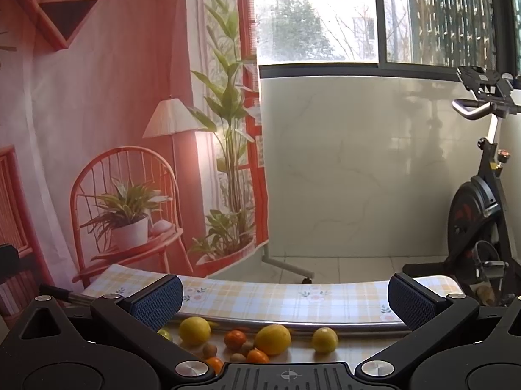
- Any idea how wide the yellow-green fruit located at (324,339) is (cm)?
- The real-world width of the yellow-green fruit located at (324,339) is close to 4.6 cm.
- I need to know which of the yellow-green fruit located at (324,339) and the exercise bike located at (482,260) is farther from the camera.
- Comparing the exercise bike located at (482,260) and the yellow-green fruit located at (324,339), the more distant object is the exercise bike.
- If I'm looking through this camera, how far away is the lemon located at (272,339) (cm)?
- Seen from the camera, the lemon located at (272,339) lies at a depth of 51.0 cm.
